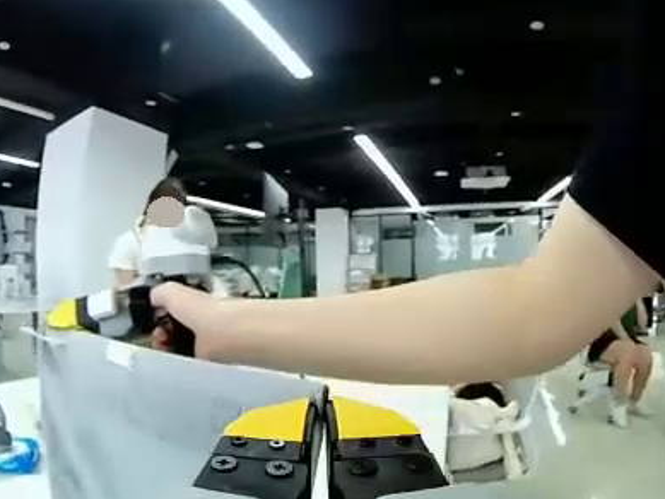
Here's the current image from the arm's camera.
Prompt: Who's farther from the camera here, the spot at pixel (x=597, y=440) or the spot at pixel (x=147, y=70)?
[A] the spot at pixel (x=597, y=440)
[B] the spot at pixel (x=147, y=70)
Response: B

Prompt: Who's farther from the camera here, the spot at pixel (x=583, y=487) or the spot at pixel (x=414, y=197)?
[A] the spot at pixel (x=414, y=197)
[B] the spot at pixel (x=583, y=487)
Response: A

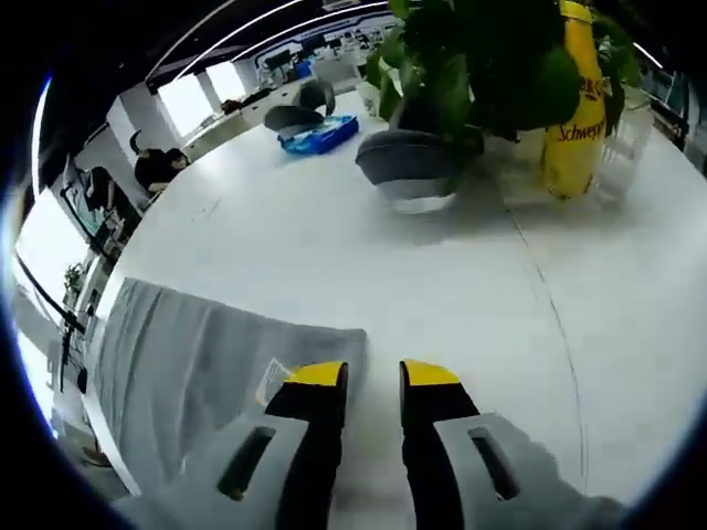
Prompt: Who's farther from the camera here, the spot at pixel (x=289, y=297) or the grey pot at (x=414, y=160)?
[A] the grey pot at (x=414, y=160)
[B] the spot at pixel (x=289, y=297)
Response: B

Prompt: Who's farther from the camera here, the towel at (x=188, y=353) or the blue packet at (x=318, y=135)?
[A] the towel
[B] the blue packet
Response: B

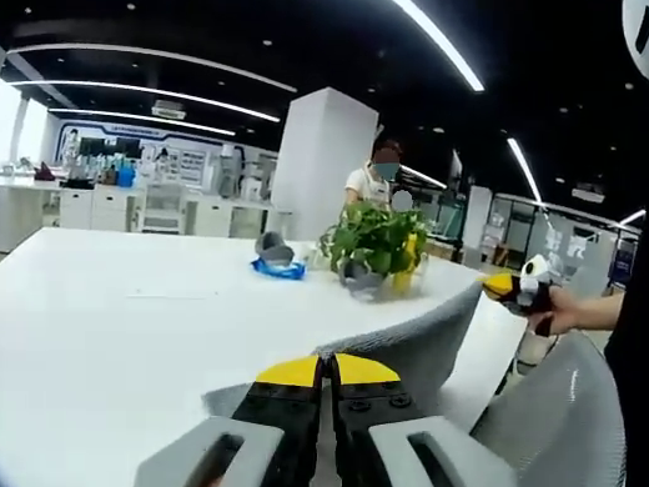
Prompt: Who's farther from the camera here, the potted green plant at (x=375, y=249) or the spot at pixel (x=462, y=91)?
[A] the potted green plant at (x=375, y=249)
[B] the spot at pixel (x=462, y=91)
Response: B

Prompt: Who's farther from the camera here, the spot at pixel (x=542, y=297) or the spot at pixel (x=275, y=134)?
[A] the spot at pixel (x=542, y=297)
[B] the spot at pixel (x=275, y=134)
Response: B

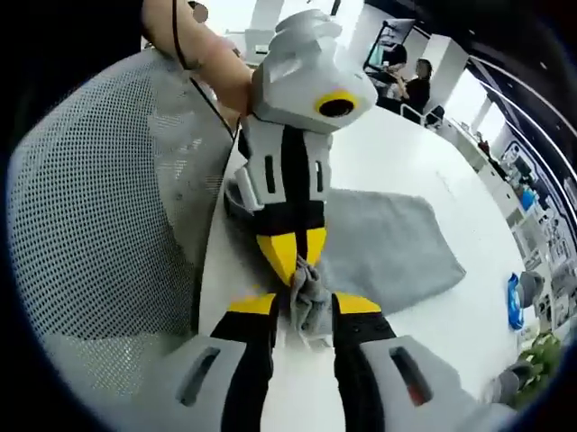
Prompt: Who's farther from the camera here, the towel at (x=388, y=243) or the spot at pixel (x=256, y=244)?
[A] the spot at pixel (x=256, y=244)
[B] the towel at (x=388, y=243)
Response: B

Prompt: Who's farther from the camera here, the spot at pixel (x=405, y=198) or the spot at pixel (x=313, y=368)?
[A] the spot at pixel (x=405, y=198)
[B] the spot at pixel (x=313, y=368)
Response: A

